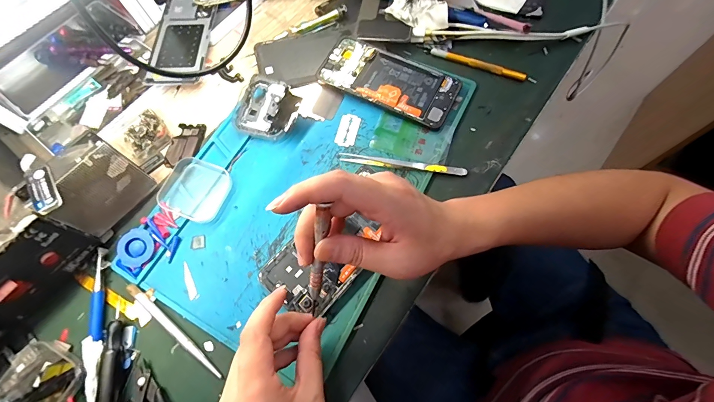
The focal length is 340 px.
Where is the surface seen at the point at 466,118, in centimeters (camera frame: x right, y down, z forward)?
(12.7, -9.6, 38.9)

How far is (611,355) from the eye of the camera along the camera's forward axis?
0.41 meters

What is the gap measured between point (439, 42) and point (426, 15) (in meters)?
0.04

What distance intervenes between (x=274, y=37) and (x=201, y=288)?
31.9 cm

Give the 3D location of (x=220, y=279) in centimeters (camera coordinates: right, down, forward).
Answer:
(-13.8, 7.9, 33.8)

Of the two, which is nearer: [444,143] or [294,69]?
[444,143]

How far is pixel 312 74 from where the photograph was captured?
0.41 meters

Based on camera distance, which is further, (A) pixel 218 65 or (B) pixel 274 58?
(B) pixel 274 58

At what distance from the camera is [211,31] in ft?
1.51

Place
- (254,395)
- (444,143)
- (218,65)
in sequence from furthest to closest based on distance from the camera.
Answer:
(444,143) → (218,65) → (254,395)

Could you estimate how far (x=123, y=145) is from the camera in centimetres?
40.8

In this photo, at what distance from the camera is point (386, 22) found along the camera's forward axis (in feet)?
1.41

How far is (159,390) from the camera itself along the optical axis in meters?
0.30

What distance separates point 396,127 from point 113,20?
1.409 feet

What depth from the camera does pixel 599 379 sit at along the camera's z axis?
0.34 m

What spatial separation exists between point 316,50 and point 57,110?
0.34 meters

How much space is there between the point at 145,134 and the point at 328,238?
0.990 ft

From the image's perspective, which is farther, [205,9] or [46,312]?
[205,9]

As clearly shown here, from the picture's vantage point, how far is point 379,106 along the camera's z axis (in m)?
0.39

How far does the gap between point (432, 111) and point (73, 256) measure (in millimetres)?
400

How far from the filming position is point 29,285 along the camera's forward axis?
0.31m

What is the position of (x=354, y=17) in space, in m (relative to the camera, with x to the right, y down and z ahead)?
(-0.003, -0.244, 0.448)

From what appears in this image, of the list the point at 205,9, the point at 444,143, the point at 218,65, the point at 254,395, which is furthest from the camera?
the point at 205,9
